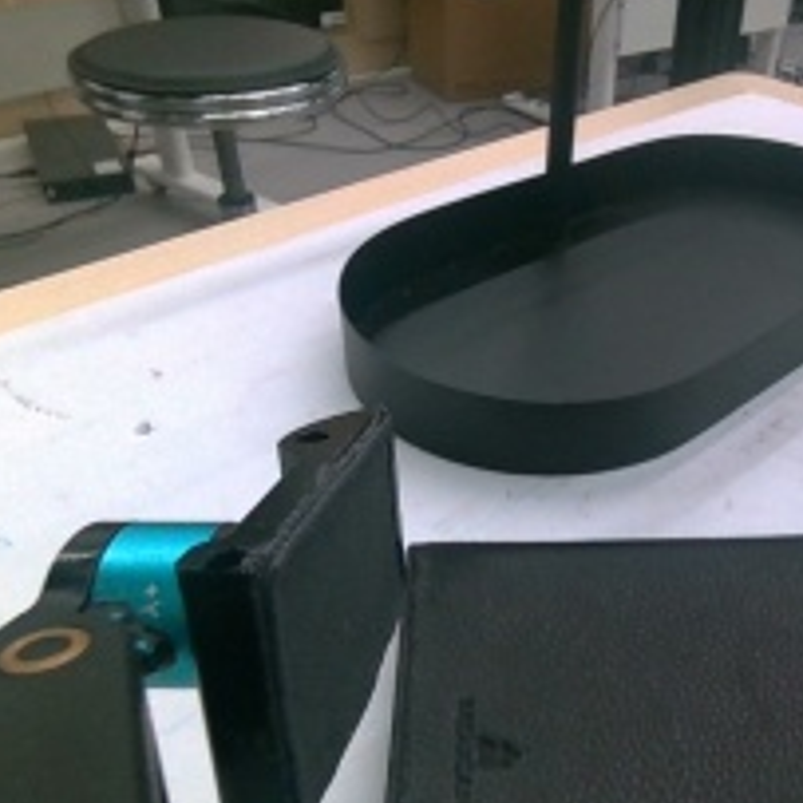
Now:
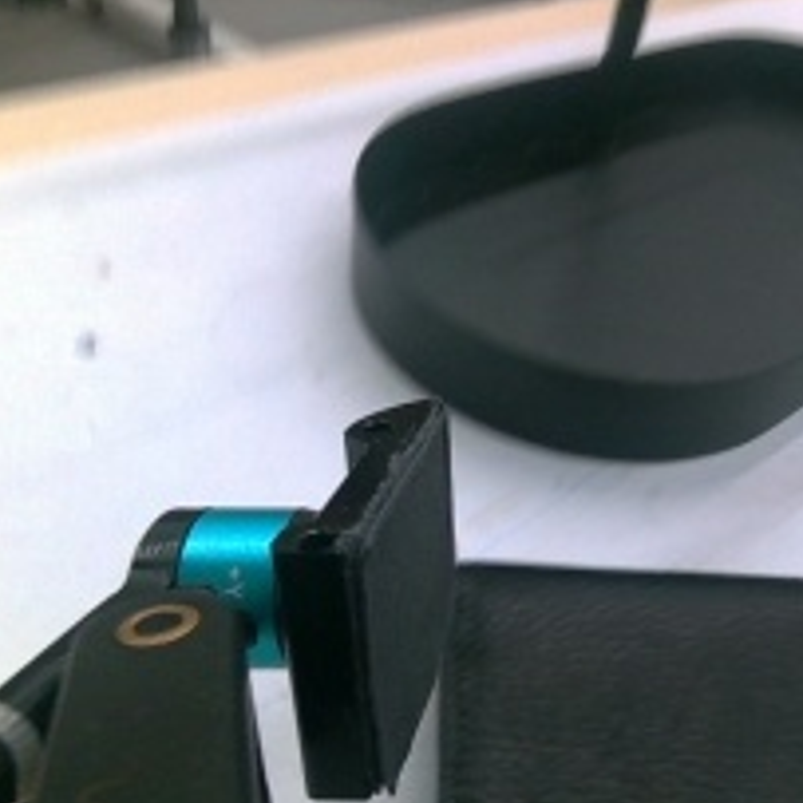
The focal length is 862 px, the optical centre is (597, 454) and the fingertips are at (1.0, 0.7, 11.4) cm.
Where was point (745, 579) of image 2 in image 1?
[668, 542]
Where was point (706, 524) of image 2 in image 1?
[631, 514]
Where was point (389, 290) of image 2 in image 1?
[373, 367]
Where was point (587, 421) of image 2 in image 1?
[527, 441]
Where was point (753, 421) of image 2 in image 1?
[669, 433]
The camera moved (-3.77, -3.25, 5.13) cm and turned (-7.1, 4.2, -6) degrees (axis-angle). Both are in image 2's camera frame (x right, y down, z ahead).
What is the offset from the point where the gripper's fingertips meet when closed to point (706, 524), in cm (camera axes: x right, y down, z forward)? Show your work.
Same point in image 1: (631, 514)
Lens distortion: small
With the camera's turn undone = (631, 514) rotated by (7.1, -4.2, 6) degrees = (567, 407)
Disparity in x = 567 - 706 = -139 px
Pixels from centre = 567 - 597 = -30 px
Depth = (focal length × move right - pixels from centre × move ahead) / disparity = (862 × (-3.77) - (-30) × 5.13) / (-139) = (-3249.74 - (-153.9)) / (-139) = -3095.84 / (-139) = 22.3 cm
Right of the camera = (x - centre x) × depth / focal length = (706 - 597) × 22.3 / 862 = 2.8 cm
Down from the camera = (y - centre y) × depth / focal length = (524 - 454) × 22.3 / 862 = 1.8 cm
From the fingertips = (right, down, depth) - fingertips = (2.8, 1.8, 22.3) - (1.0, 0.7, 11.4) = (1.8, 1.1, 10.9) cm
Is that point where the fingertips would close? no
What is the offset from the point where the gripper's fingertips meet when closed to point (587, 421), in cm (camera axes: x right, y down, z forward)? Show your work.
Same point in image 1: (527, 441)
Lens distortion: small
With the camera's turn undone = (527, 441) rotated by (7.1, -4.2, 6) degrees = (469, 322)
Disparity in x = 469 - 587 = -118 px
Pixels from centre = 469 - 597 = -128 px
Depth = (focal length × move right - pixels from centre × move ahead) / disparity = (862 × (-3.77) - (-128) × 5.13) / (-118) = (-3249.74 - (-656.64)) / (-118) = -2593.1 / (-118) = 22.0 cm
Right of the camera = (x - centre x) × depth / focal length = (587 - 597) × 22.0 / 862 = -0.3 cm
Down from the camera = (y - centre y) × depth / focal length = (421 - 454) × 22.0 / 862 = -0.8 cm
From the fingertips = (right, down, depth) - fingertips = (-0.3, -0.8, 22.0) - (1.0, 0.7, 11.4) = (-1.3, -1.5, 10.6) cm
Is that point where the fingertips would close? no
